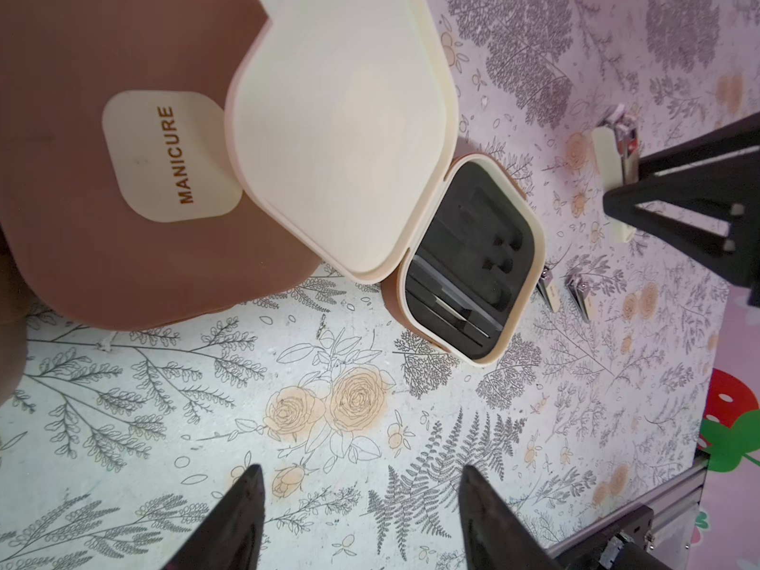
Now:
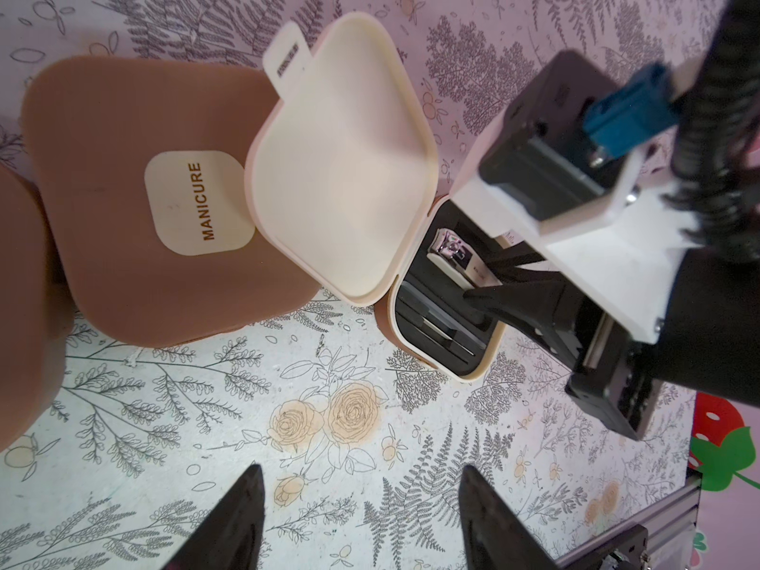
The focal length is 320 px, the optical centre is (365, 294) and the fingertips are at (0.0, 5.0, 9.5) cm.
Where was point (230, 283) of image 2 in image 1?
[215, 256]
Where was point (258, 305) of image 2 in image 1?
[249, 281]
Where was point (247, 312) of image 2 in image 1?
[236, 290]
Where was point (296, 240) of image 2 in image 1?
[292, 206]
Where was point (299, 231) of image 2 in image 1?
[295, 192]
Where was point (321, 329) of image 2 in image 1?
[322, 309]
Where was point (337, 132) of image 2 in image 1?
[340, 68]
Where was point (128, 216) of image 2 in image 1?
[84, 172]
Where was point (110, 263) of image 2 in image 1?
[64, 231]
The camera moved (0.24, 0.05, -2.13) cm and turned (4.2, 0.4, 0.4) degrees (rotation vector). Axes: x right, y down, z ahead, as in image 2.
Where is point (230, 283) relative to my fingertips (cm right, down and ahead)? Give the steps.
In image 1: (215, 256)
Lens distortion: small
Corrected for the turn = (215, 256) rotated by (-4.2, -0.4, -0.4) degrees = (213, 281)
Parallax in x = 213 − 230 = -17 px
Pixels from centre = 213 − 365 = -152 px
Depth = (focal length × move right − pixels from centre × move ahead) / parallax = (320 × 0.24 − (-152) × (-2.13)) / (-17) = (76.8 − 323.76) / (-17) = -246.96 / (-17) = 14.5 cm
Right of the camera = (x − centre x) × depth / focal length = (230 − 365) × 14.5 / 320 = -6.1 cm
Down from the camera = (y − centre y) × depth / focal length = (283 − 294) × 14.5 / 320 = -0.5 cm
Offset = (right, down, depth) − fingertips = (-6.1, -0.5, 14.5) − (0.0, 5.0, 9.5) = (-6.1, -5.5, 5.0) cm
If I closed now, would that point be between the fingertips? no
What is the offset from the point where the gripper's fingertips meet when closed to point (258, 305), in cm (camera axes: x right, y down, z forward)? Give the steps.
In image 1: (249, 281)
Lens distortion: small
Corrected for the turn = (249, 281) rotated by (-4.2, -0.4, -0.4) degrees = (246, 305)
Parallax in x = 246 − 258 = -12 px
Pixels from centre = 246 − 365 = -119 px
Depth = (focal length × move right − pixels from centre × move ahead) / parallax = (320 × 0.24 − (-119) × (-2.13)) / (-12) = (76.8 − 253.47) / (-12) = -176.67 / (-12) = 14.7 cm
Right of the camera = (x − centre x) × depth / focal length = (258 − 365) × 14.7 / 320 = -4.9 cm
Down from the camera = (y − centre y) × depth / focal length = (305 − 294) × 14.7 / 320 = 0.5 cm
Offset = (right, down, depth) − fingertips = (-4.9, 0.5, 14.7) − (0.0, 5.0, 9.5) = (-4.9, -4.5, 5.2) cm
If I closed now, would that point be between the fingertips? no
